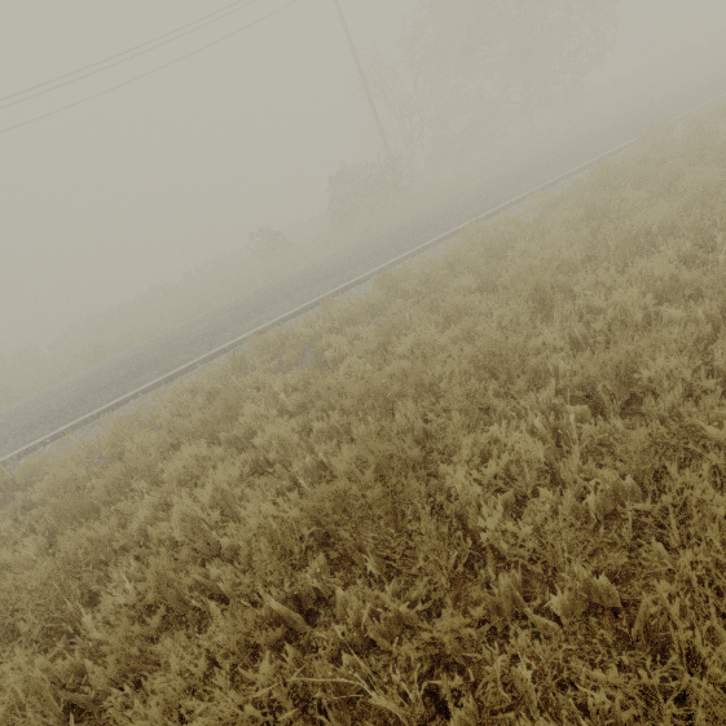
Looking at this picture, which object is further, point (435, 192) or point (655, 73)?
point (655, 73)

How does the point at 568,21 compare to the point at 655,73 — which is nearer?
the point at 568,21

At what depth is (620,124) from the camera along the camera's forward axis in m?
18.0

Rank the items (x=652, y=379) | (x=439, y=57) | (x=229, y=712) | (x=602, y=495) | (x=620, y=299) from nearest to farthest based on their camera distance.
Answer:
(x=229, y=712) → (x=602, y=495) → (x=652, y=379) → (x=620, y=299) → (x=439, y=57)

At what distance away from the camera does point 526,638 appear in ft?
7.50

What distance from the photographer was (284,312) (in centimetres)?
1096

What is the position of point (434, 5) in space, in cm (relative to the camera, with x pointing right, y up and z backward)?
(413, 2103, -2568)

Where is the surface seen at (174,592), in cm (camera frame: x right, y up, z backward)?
(-160, -193, -333)

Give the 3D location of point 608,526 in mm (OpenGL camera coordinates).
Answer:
(1631, -1090, -2790)

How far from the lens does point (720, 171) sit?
7500mm

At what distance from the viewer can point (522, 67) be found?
83.3ft

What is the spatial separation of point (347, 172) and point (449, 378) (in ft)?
75.7

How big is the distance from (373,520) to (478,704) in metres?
1.35

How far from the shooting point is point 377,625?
8.28 feet

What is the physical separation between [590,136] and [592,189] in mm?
11219

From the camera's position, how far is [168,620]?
3.37 metres

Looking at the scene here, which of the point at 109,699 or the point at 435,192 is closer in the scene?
the point at 109,699

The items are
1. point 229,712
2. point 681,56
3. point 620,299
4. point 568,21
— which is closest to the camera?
point 229,712

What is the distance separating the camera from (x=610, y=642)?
2191 millimetres

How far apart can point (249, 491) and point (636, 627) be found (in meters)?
3.31

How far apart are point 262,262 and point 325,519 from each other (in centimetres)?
2555

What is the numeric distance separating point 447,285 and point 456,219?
6.97 metres

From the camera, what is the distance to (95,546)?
4123 mm
